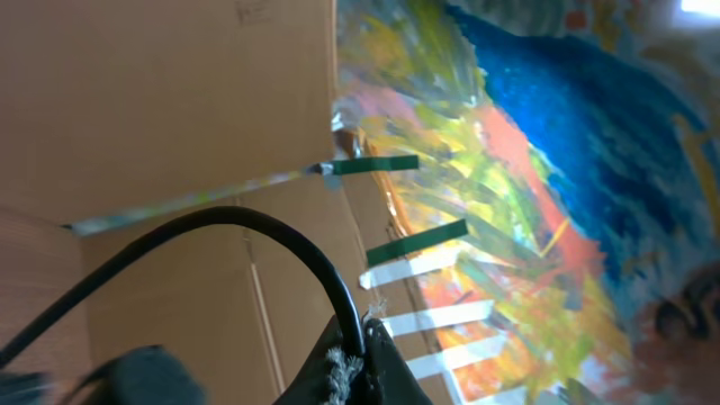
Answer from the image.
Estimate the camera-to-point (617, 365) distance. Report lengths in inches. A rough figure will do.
about 39 inches

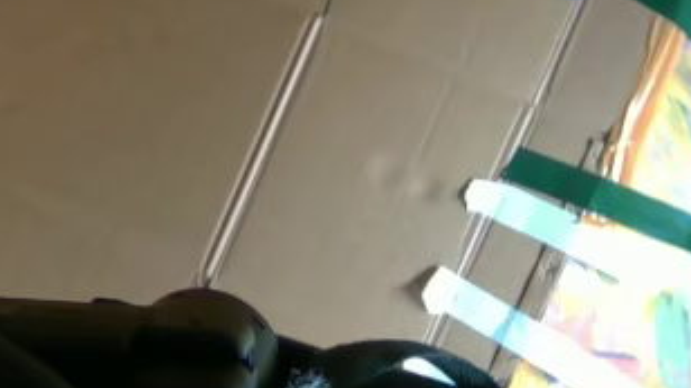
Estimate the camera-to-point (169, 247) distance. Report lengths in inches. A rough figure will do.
about 38 inches

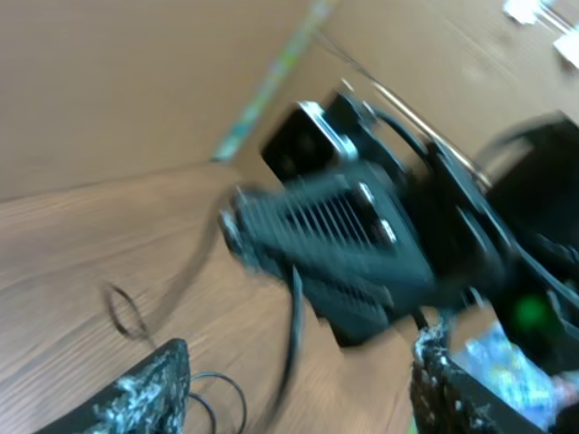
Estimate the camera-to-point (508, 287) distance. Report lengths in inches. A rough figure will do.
about 9 inches

